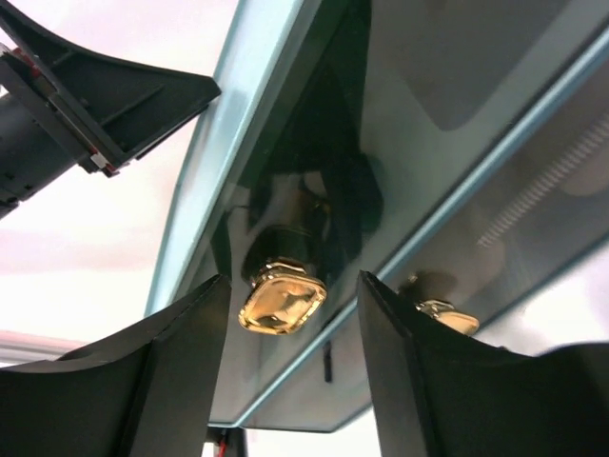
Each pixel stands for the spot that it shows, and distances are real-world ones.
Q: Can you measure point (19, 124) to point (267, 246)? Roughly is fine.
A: 0.19 meters
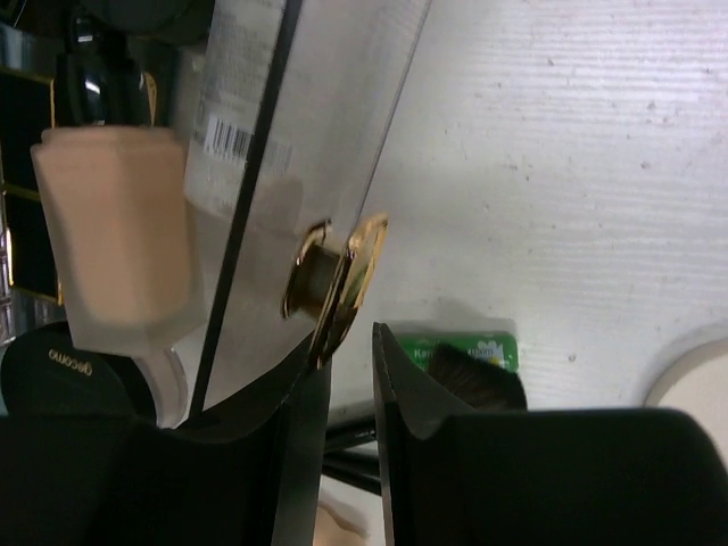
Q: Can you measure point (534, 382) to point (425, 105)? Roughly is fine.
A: 0.14 meters
